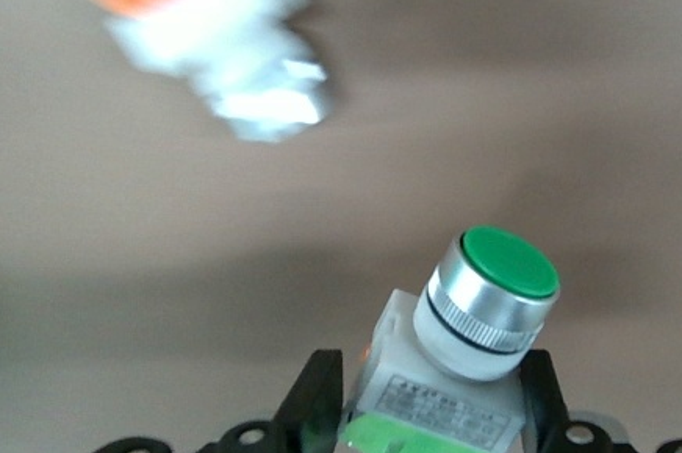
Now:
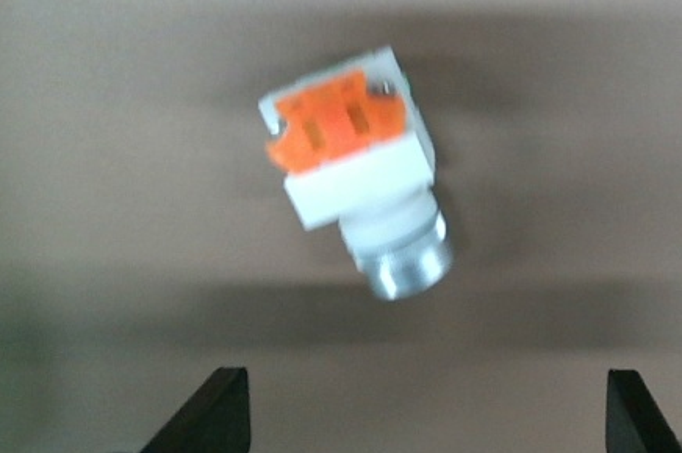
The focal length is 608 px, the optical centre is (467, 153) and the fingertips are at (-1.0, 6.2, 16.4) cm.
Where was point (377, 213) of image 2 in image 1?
[227, 52]
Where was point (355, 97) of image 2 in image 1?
out of view
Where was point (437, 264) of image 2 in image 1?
[313, 110]
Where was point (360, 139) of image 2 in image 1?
out of view
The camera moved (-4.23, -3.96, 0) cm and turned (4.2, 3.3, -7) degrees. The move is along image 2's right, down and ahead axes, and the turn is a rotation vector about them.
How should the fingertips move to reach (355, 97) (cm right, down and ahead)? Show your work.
Match in image 1: out of view, so can't triangulate
Depth ≈ 15.2 cm
Right of the camera = (x − centre x) × depth ÷ focal length = (355 − 467) × 15.2 ÷ 608 = -2.8 cm
Down from the camera = (y − centre y) × depth ÷ focal length = (97 − 153) × 15.2 ÷ 608 = -1.4 cm
From the fingertips = (right, down, depth) − fingertips = (-2.8, -1.4, 15.2) − (-1.0, 6.2, 16.4) = (-1.8, -7.6, -1.2) cm
Is that point where the fingertips would close? no
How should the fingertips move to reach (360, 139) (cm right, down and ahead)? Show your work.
Match in image 1: out of view, so can't triangulate
Depth ≈ 15.1 cm
Right of the camera = (x − centre x) × depth ÷ focal length = (360 − 467) × 15.1 ÷ 608 = -2.7 cm
Down from the camera = (y − centre y) × depth ÷ focal length = (139 − 153) × 15.1 ÷ 608 = -0.3 cm
From the fingertips = (right, down, depth) − fingertips = (-2.7, -0.3, 15.1) − (-1.0, 6.2, 16.4) = (-1.7, -6.5, -1.3) cm
Is that point where the fingertips would close? no
